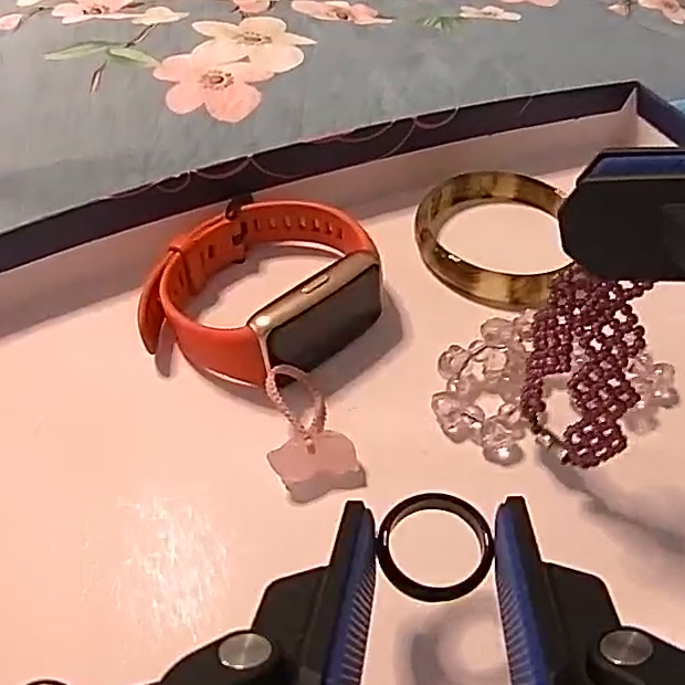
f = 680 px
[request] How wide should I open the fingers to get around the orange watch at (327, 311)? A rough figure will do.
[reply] 7cm
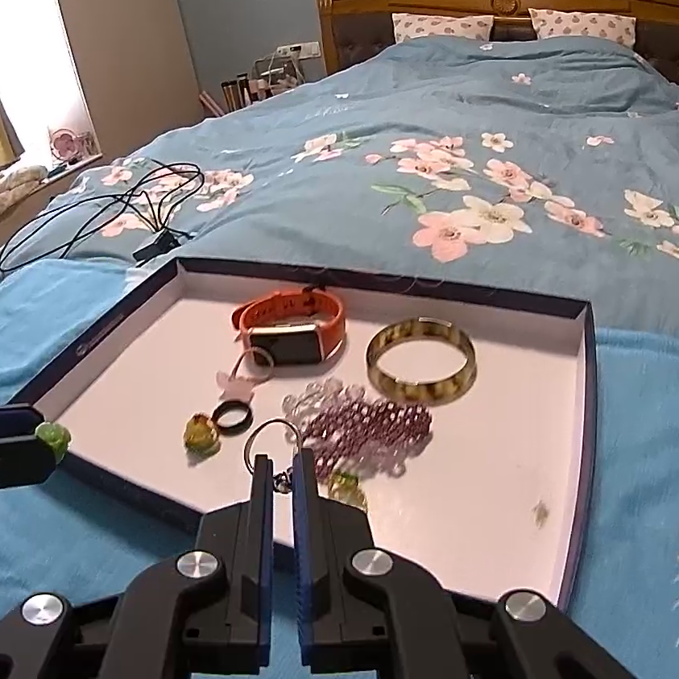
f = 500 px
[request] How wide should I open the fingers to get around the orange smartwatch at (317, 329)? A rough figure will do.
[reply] 6cm
